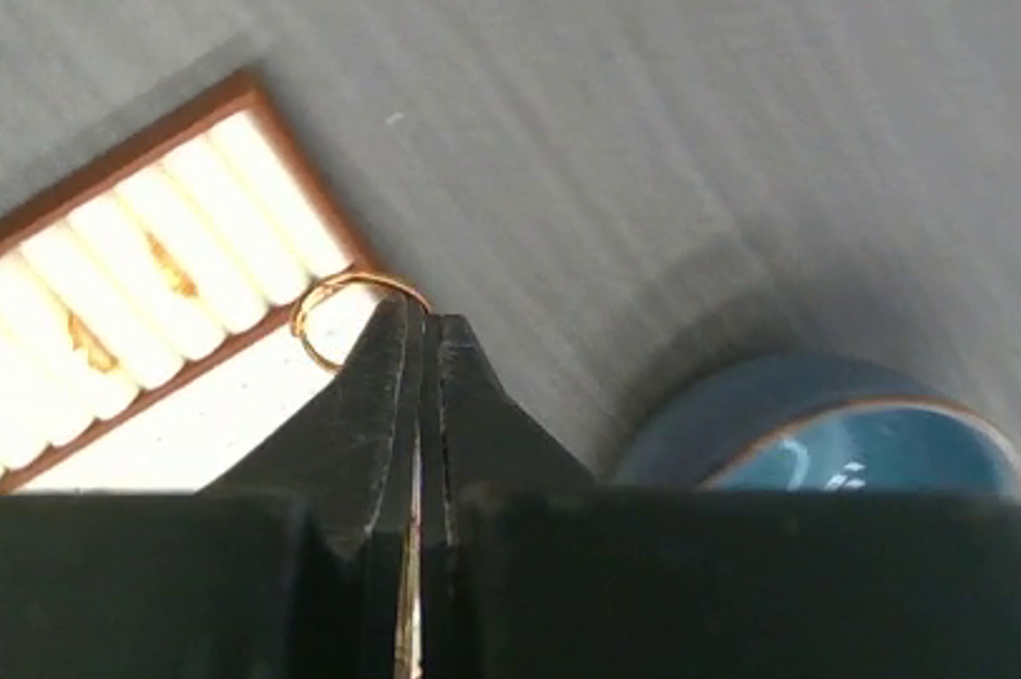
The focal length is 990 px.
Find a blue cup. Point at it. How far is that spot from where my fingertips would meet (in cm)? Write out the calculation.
Where the fingertips would meet: pixel (420, 331), depth ≈ 14.9 cm
Blue cup: pixel (800, 421), depth ≈ 27.8 cm
Ahead = object depth − fingertip depth = 27.8 − 14.9 = 12.9 cm
Right of the fingertips ≈ 10.5 cm
Down from the fingertips ≈ 4.1 cm
Straight-line distance = √(ahead² + right² + down²) = √(12.9² + 10.5² + 4.1²) = 17.1 cm
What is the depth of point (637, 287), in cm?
32.7
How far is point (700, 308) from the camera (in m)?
0.336
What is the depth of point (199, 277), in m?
0.271
